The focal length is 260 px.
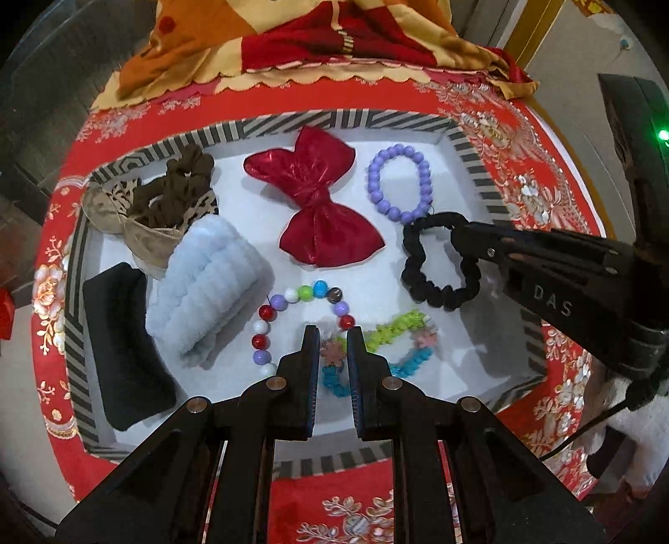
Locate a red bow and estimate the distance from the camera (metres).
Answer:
[320, 199], 0.162 metres

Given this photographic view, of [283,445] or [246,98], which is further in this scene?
[246,98]

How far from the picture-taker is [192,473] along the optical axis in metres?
0.040

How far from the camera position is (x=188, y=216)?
155 mm

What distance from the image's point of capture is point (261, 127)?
168 mm

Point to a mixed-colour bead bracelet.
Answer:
(289,312)

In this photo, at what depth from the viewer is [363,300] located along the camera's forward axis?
0.538 feet

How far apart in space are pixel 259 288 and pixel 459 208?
0.171m

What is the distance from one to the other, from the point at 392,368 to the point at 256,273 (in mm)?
99

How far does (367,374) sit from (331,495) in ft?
0.401

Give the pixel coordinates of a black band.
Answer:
(123, 350)

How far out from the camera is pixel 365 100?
23.2 centimetres

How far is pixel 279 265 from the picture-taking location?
0.166 m

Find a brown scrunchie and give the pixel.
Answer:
[178, 188]

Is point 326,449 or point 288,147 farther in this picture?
point 288,147

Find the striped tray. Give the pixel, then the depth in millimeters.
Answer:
(473, 161), 177 millimeters

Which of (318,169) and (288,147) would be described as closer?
(318,169)

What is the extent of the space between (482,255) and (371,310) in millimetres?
78

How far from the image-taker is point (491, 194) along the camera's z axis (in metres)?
0.168

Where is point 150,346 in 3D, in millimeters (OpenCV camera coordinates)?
(-119, 48, 135)

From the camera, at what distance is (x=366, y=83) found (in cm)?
24.3

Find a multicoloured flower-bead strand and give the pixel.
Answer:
(389,350)

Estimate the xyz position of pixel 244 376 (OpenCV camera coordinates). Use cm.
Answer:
(-5.4, 6.3, 14.4)
